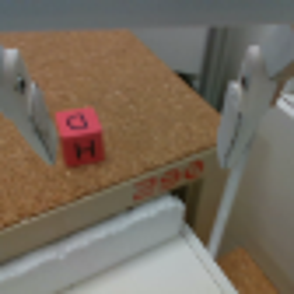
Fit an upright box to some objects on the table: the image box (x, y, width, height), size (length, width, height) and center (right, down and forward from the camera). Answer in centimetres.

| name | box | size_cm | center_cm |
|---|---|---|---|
| red letter cube | [56, 108, 49, 60] | [3.7, 3.6, 3.5] | [-6.1, -0.8, 33.3] |

